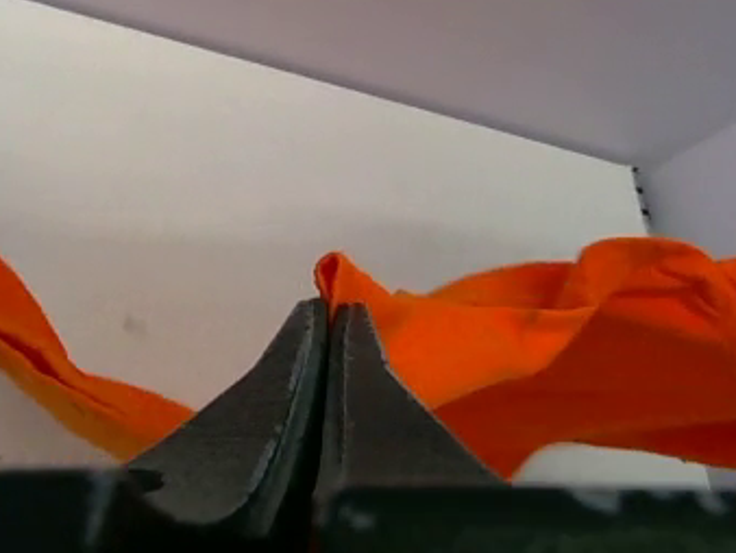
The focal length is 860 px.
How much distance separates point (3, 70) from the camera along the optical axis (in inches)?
24.92

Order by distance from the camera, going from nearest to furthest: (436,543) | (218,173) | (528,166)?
(436,543), (218,173), (528,166)

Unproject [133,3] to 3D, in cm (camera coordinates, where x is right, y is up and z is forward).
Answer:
(-19.0, 22.2, 68.2)

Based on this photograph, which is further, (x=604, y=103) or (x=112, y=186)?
(x=604, y=103)

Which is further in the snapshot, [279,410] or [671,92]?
[671,92]

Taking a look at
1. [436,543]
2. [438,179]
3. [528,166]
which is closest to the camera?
[436,543]

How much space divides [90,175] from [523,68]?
0.424 m

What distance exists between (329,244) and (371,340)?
63.1 cm

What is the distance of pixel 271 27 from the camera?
72.9 centimetres

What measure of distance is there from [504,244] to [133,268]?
1.289 feet

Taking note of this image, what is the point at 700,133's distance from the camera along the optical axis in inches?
39.05

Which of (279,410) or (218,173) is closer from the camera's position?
(279,410)

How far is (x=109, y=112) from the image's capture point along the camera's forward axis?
673mm

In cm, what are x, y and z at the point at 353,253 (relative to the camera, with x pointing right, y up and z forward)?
(-1.3, 2.1, 76.2)

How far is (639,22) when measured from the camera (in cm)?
77.0

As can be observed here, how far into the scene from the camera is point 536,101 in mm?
888

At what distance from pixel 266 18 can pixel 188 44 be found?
7.6 centimetres

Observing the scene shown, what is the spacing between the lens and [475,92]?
33.94 inches

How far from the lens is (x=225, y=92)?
0.743 meters

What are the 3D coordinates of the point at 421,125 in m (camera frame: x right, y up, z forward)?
(0.054, 0.155, 0.870)

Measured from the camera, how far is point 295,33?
742mm

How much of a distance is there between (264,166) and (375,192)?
0.383 feet

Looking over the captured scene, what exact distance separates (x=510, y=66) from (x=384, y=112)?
0.430 feet
